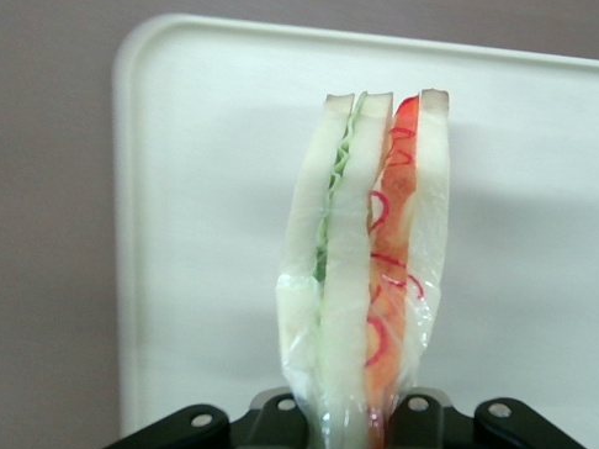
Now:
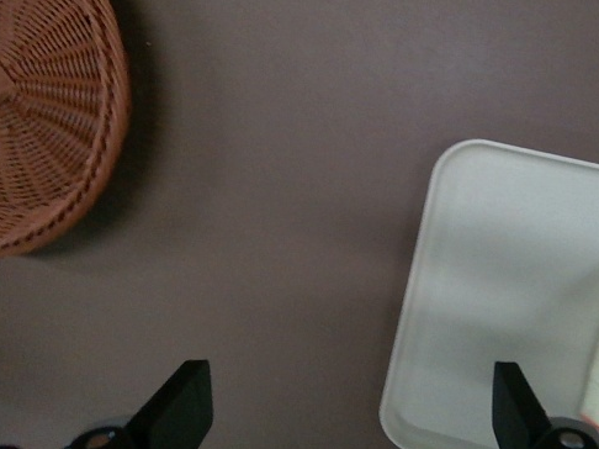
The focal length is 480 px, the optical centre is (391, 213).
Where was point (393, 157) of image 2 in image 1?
[65, 67]
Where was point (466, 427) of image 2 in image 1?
hidden
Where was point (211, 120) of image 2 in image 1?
out of view
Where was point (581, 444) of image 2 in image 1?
on the gripper
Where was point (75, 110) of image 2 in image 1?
out of view
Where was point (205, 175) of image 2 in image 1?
out of view
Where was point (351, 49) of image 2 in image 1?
out of view
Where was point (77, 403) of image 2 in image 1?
out of view
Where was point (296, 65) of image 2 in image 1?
out of view
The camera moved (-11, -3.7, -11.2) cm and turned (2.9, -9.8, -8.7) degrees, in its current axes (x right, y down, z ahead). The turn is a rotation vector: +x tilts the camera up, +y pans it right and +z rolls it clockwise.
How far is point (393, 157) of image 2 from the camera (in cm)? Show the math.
In image 1: (65, 67)
Lens distortion: small
Corrected for the turn = (65, 67) rotated by (-2.9, 9.8, 8.7) degrees = (198, 68)
Parallax in x = 198 − 393 = -195 px
Pixels from centre = 198 − 391 = -193 px
Depth = (focal length × move right − pixels from centre × move ahead) ÷ parallax = (480 × (-11) − (-193) × (-11.2)) ÷ (-195) = (-5280 − 2161.6) ÷ (-195) = -7441.6 ÷ (-195) = 38.2 cm
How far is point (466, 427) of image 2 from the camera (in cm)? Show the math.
In image 1: hidden, so can't triangulate
Estimated depth ≈ 39.8 cm
